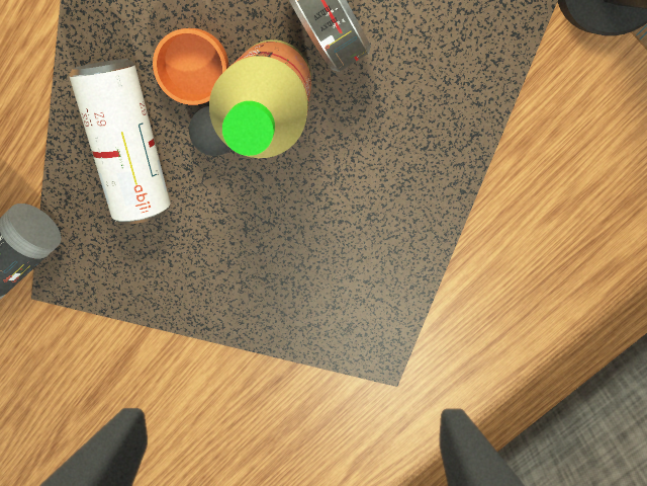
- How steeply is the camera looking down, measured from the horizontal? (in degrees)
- 66 deg
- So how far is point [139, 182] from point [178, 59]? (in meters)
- 0.111 m
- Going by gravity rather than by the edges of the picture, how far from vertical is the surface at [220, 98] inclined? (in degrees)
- 28 deg
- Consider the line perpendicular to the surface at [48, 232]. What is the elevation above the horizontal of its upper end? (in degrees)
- 0 deg
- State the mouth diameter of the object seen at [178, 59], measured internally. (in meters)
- 0.054 m
